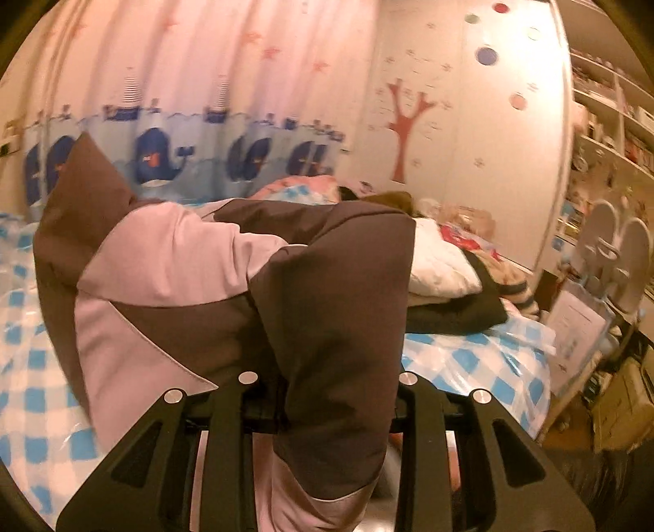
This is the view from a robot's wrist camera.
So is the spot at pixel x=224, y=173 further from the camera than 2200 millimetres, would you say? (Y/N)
N.
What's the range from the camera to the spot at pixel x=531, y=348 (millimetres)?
439 millimetres.
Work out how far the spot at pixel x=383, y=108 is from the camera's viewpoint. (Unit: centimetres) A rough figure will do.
134 centimetres.
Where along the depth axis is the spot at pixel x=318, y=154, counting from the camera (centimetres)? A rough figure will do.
133 centimetres.
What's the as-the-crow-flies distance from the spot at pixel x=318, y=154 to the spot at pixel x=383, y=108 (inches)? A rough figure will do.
21 inches.
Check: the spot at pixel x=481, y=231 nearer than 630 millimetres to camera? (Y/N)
N.
